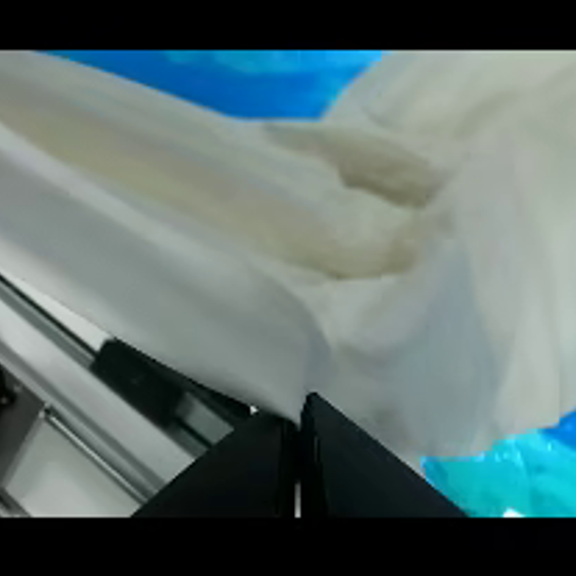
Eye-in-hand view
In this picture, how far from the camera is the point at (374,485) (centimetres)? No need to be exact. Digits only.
12
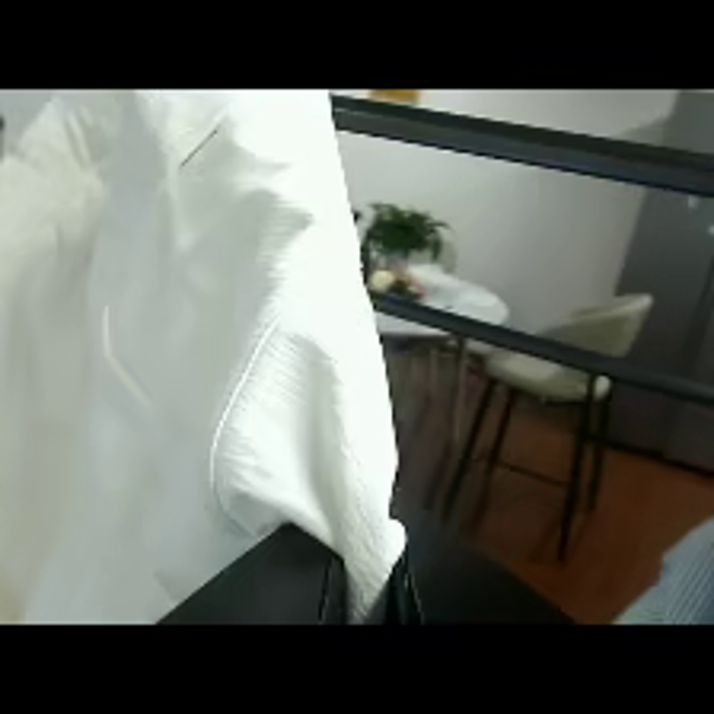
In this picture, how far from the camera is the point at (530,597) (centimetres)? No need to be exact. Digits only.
11
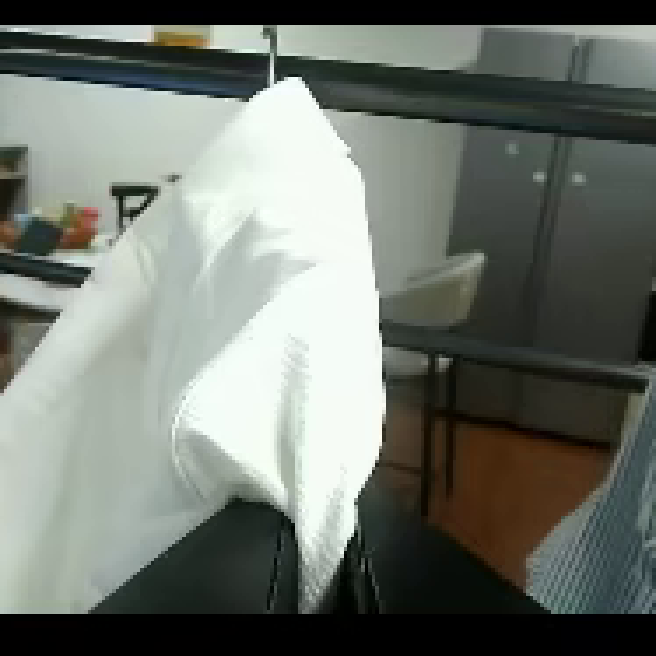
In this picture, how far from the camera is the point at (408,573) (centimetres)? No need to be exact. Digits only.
12
